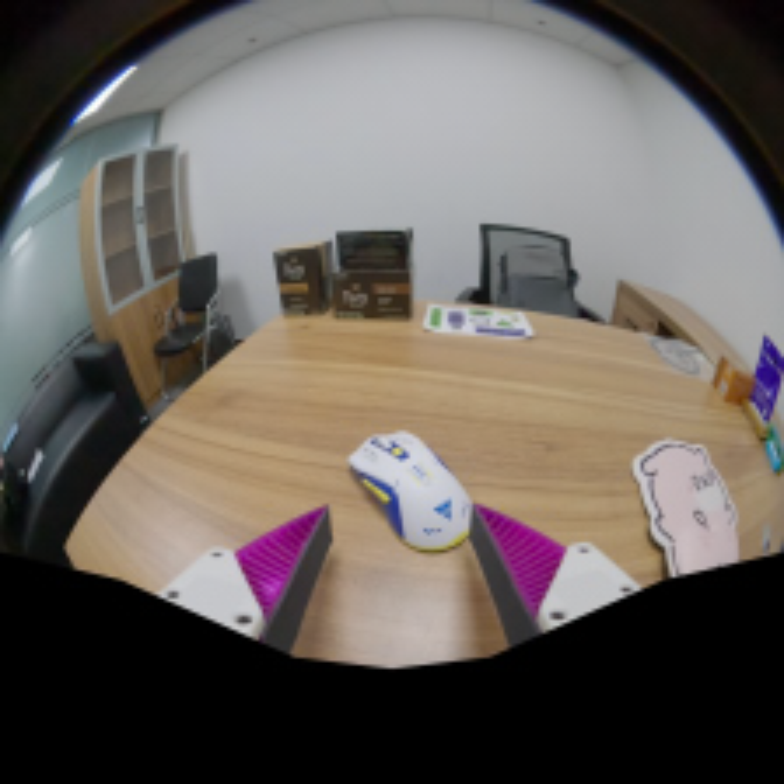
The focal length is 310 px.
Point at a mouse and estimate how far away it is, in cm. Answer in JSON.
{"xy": [425, 505], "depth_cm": 20.8}
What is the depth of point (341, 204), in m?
1.541
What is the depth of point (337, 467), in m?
0.277
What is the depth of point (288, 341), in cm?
51.5
